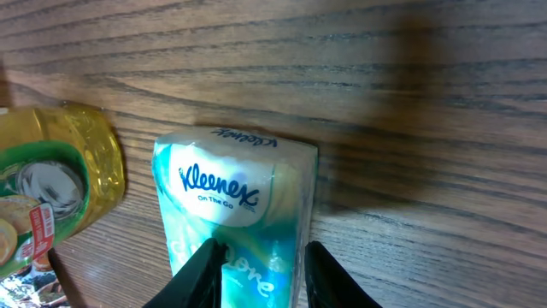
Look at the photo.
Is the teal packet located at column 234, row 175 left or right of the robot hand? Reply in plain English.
Horizontally, the teal packet located at column 234, row 175 is offset from the gripper to the left.
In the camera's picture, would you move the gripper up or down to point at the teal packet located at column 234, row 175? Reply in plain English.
In image space, the end effector points at the teal packet located at column 234, row 175 after moving up.
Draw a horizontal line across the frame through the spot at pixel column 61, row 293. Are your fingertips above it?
Yes.
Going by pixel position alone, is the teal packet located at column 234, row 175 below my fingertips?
No.
